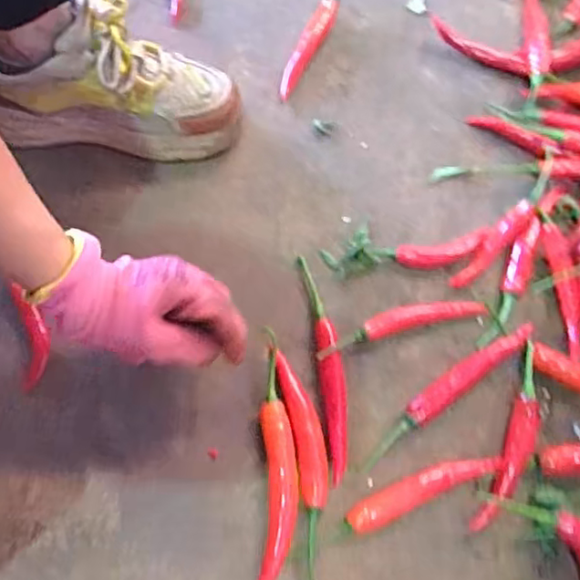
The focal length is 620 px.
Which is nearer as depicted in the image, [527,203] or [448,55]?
[527,203]

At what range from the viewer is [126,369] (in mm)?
479

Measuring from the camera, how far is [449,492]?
18.19 inches

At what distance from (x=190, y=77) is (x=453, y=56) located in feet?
0.90

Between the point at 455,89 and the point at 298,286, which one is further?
the point at 455,89

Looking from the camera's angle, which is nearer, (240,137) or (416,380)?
(416,380)

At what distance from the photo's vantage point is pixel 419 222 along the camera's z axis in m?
0.55

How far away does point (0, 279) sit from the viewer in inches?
20.14

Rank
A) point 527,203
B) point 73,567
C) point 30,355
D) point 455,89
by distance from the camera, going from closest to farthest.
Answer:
point 73,567 → point 30,355 → point 527,203 → point 455,89

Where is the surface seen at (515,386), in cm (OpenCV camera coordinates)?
(18.2, 7.8, 50.0)

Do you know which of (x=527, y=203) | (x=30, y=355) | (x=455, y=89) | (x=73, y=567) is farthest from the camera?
(x=455, y=89)

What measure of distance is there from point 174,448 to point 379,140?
0.34 m

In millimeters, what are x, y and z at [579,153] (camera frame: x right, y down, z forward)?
(262, -124, 561)

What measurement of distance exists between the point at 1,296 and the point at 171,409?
171mm

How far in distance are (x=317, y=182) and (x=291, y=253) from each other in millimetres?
77

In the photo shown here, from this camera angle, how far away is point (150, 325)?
1.325 feet

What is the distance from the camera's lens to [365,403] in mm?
489

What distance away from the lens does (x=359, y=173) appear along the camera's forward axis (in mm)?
575

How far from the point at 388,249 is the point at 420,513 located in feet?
0.70

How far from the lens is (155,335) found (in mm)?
406

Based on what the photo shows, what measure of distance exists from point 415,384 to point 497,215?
0.17 metres

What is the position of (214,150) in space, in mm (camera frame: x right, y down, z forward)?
(-67, -125, 551)

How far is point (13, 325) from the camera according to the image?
0.50 metres
